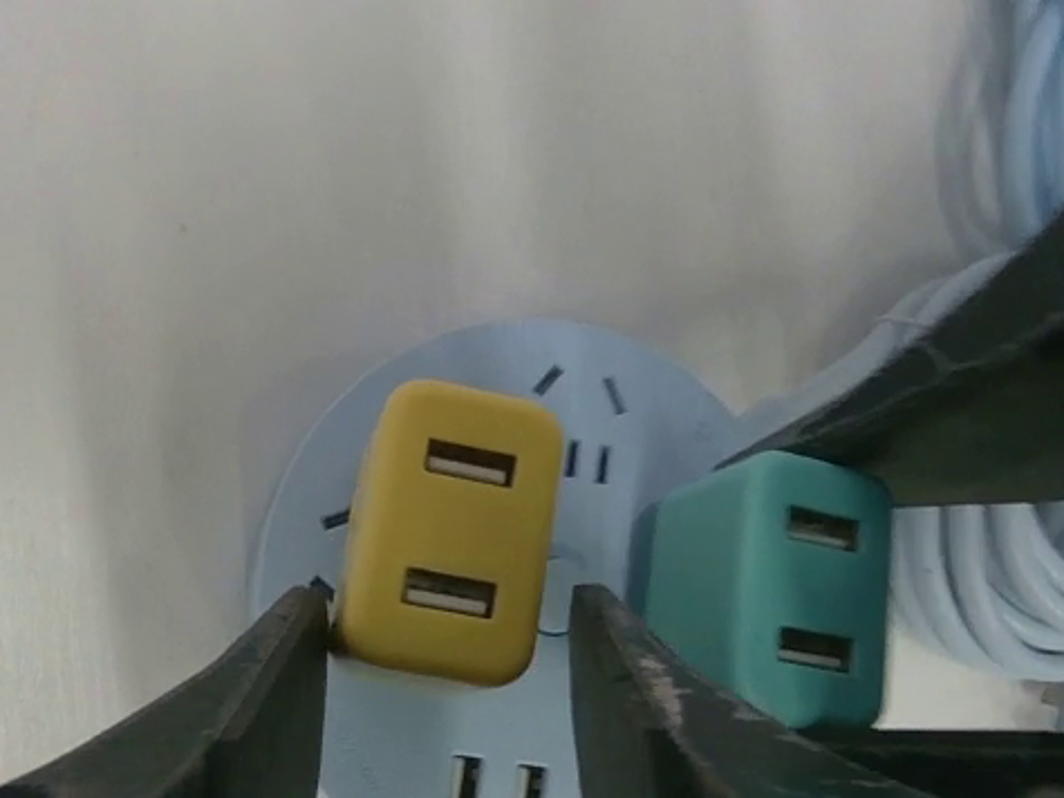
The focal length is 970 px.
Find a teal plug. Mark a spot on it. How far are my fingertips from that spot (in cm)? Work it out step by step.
Where the fingertips would meet: at (450, 609), depth ≈ 14.9 cm
Teal plug: at (760, 597), depth ≈ 13.8 cm
Ahead = object depth − fingertip depth = 13.8 − 14.9 = -1.1 cm
Right of the fingertips ≈ 4.4 cm
Down from the fingertips ≈ -0.3 cm
Distance = √(ahead² + right² + down²) = √((-1.1)² + 4.4² + (-0.3)²) = 4.5 cm
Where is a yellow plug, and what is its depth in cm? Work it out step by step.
Pixel: (458, 483)
Opposite edges: (428, 673), (471, 389)
Size in the image = √((471 − 428)² + (673 − 389)²) = 287 px
Real size ≈ 3.8 cm
Distance from the camera = focal length × real size / size in the image = 970 × 3.8 / 287 = 12.8 cm
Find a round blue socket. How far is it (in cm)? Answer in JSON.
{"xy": [451, 774], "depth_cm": 16.8}
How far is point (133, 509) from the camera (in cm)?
18.6
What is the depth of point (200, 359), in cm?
19.2
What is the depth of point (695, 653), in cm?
14.7
